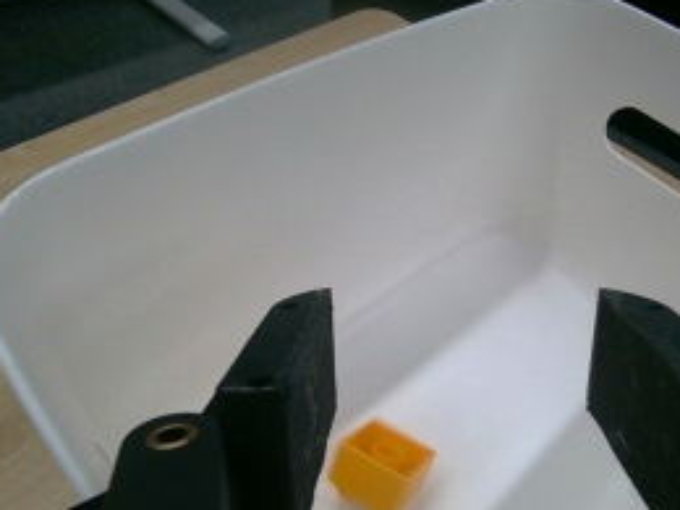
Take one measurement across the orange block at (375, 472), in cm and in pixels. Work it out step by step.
True size: about 3.4 cm
Edges: (358, 503), (398, 432)
Apparent size = sqrt((398 - 358)^2 + (503 - 432)^2) = 81 px
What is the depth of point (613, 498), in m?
0.257
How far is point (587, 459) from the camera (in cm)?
26.7
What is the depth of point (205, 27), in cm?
153.3
